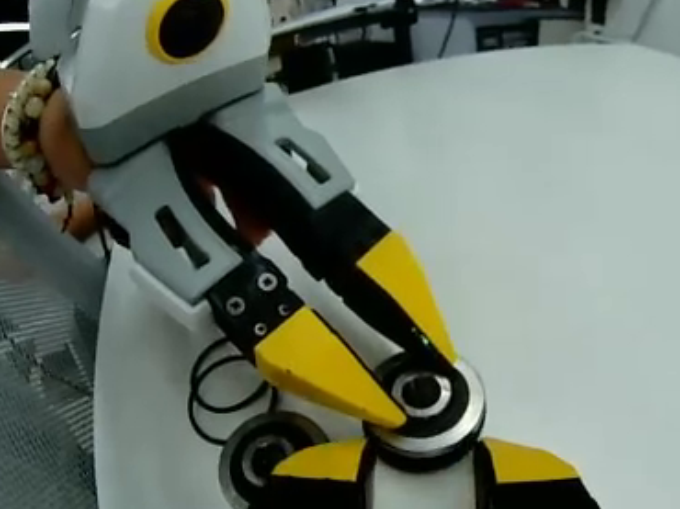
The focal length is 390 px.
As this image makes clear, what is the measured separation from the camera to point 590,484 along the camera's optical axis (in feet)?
0.301

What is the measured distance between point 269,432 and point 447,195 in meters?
0.184

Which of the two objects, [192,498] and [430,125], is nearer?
[192,498]

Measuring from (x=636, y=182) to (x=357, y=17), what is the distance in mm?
536

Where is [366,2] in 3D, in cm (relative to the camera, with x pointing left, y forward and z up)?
(-2.5, 59.6, 45.2)

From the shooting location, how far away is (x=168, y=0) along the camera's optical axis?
0.287 feet

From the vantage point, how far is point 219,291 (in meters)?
0.111

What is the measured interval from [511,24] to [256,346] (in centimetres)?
225.4

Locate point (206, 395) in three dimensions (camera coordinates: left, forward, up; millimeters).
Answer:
(63, 161, -62)

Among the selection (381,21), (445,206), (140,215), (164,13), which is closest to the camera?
(164,13)

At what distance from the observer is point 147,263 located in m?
0.111

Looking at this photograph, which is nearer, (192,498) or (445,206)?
(192,498)

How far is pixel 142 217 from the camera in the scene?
11.5 cm

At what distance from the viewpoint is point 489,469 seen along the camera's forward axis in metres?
0.083

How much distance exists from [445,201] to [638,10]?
2.235 metres

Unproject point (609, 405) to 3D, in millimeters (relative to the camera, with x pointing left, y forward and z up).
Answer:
(-97, 111, -58)

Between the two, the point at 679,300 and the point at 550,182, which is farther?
the point at 550,182

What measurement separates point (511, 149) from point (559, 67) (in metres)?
0.373

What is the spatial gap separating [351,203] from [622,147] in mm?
274

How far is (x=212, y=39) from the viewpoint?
0.108 meters

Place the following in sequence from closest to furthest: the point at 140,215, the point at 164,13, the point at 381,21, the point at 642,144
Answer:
the point at 164,13
the point at 140,215
the point at 642,144
the point at 381,21

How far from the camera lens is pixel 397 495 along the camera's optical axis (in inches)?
4.36

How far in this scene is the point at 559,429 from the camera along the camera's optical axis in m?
0.112
